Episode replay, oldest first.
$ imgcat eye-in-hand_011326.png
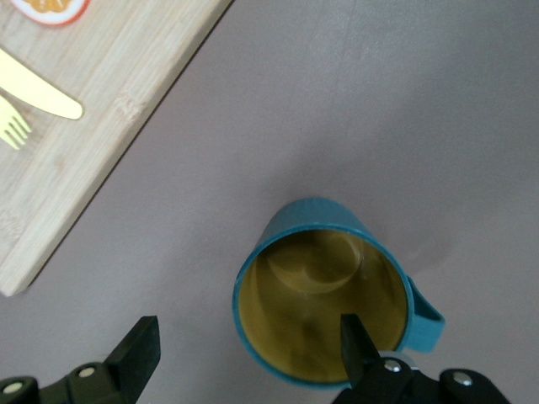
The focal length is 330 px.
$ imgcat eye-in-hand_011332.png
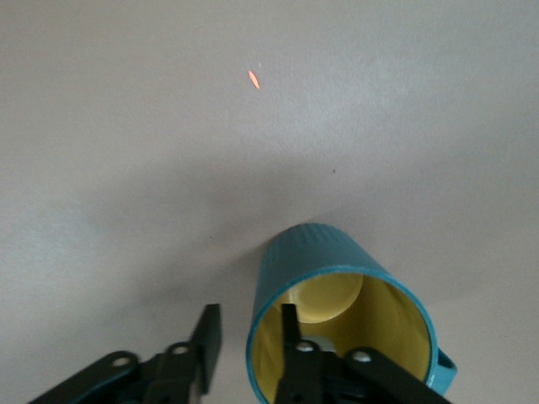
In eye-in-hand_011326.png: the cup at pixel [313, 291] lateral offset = right: 0.04 m
